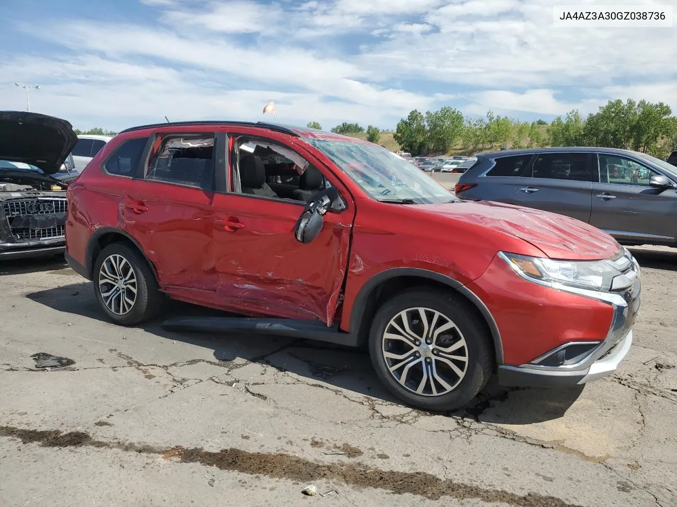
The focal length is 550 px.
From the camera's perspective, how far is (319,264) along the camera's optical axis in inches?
150

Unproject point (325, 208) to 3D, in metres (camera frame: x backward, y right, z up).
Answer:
(-3.73, -0.09, 0.31)

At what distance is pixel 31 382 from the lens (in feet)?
12.6

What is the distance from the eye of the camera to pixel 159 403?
3535mm

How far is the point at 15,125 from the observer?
719 cm

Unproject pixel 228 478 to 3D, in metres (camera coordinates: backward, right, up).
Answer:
(-2.74, -0.55, -1.13)

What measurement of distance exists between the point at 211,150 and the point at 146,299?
1458 millimetres

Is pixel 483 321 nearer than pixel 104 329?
Yes

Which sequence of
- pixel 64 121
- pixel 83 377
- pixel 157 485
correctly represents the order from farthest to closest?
pixel 64 121 > pixel 83 377 > pixel 157 485

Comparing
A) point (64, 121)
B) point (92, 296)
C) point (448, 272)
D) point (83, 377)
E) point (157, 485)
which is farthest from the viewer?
point (64, 121)

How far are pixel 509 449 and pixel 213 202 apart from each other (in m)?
2.79

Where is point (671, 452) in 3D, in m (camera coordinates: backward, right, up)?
(-3.03, 1.85, -1.10)

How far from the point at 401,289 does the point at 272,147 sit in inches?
64.6

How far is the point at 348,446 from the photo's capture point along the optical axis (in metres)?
3.06

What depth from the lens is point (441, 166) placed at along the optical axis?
61188mm

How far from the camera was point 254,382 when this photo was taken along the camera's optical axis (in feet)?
12.7

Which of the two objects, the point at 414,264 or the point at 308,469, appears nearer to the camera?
the point at 308,469

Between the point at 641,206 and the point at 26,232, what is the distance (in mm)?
8475

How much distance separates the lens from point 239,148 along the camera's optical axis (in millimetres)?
4445

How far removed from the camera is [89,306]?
577 centimetres

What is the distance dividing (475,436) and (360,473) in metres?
0.80

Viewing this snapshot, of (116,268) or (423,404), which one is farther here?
(116,268)

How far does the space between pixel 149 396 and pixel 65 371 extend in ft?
2.87
